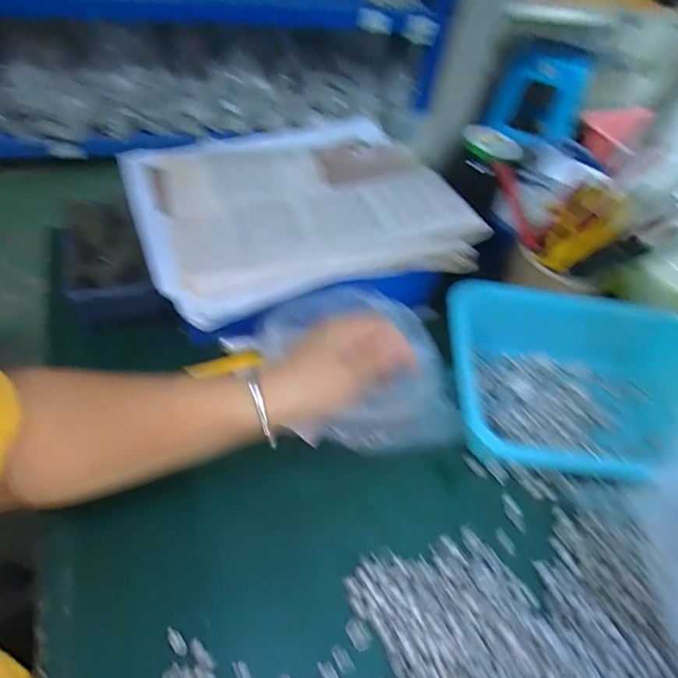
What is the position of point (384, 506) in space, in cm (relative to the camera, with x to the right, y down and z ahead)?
(4.1, 15.1, 43.0)

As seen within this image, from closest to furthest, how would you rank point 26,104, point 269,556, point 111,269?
1. point 269,556
2. point 111,269
3. point 26,104

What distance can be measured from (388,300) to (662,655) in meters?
0.344

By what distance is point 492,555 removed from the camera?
0.389 metres

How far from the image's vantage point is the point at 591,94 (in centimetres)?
195.0

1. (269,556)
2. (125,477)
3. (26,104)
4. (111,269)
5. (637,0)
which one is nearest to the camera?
(125,477)

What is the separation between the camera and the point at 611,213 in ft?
1.535

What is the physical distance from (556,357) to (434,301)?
0.484 ft

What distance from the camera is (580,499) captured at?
430 millimetres

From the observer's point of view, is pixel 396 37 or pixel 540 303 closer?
pixel 540 303

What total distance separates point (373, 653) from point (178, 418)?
21.6 cm

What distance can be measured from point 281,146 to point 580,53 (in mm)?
1790

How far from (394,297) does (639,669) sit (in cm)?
34.6

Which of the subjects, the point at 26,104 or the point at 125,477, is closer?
the point at 125,477

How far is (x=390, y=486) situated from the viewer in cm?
43.5

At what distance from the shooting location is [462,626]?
0.341 metres

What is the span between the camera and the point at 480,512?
42.2 centimetres

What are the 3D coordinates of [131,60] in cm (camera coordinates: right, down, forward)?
(-94.5, -126.7, 216.7)

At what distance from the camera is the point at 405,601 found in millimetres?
354

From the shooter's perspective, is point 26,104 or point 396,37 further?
point 26,104

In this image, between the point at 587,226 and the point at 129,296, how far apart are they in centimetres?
45.5

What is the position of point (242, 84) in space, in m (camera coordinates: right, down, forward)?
(-0.431, -1.140, 2.134)

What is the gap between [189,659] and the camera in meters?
0.319
